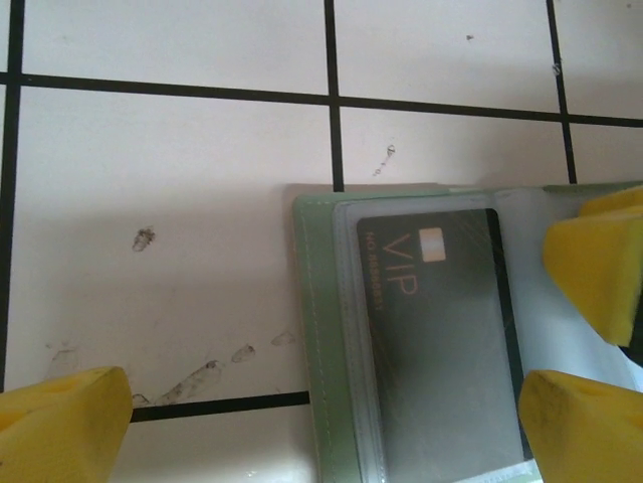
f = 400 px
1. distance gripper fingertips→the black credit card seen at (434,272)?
approx. 5.8 cm
